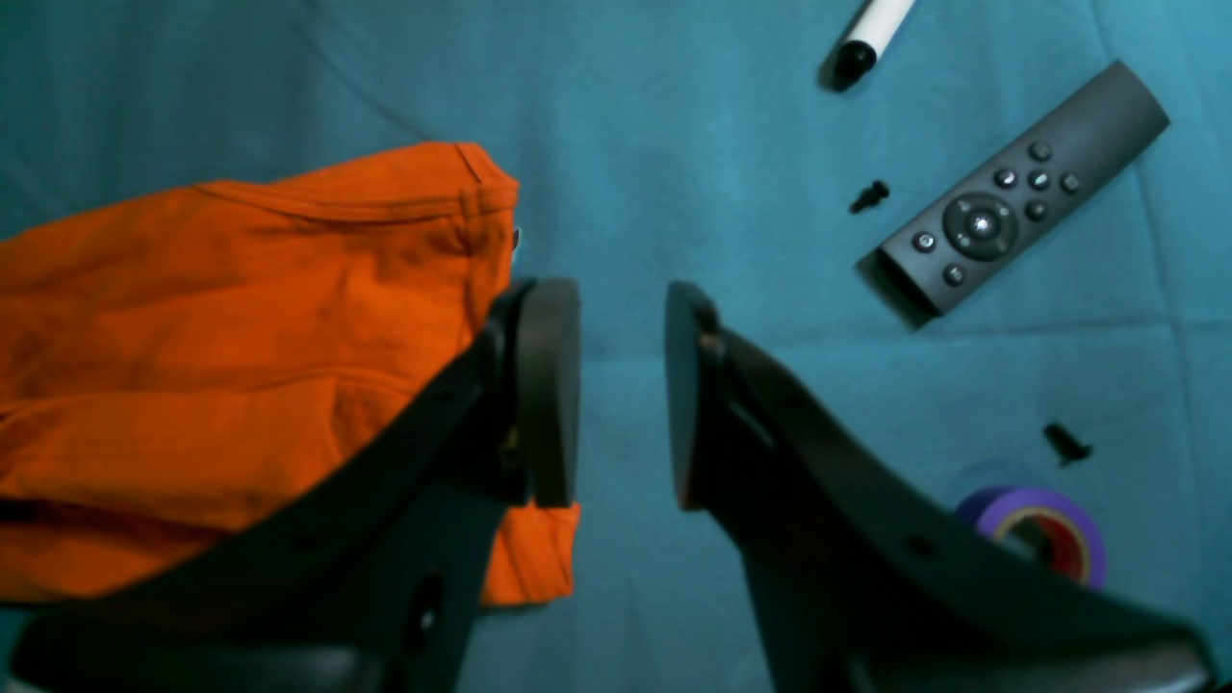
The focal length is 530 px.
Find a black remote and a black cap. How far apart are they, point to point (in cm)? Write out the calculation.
Black remote: pixel (1020, 193), depth ≈ 22.4 cm
Black cap: pixel (858, 56), depth ≈ 23.5 cm
Difference across the image ≈ 9.1 cm
Depth difference = 23.5 - 22.4 = 1.1 cm
Distance = √(difference across the image² + depth difference²) = √(9.1² + 1.1²) = 9.2 cm
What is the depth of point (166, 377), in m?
0.19
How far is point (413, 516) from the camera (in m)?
0.06
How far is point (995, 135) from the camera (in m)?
0.24
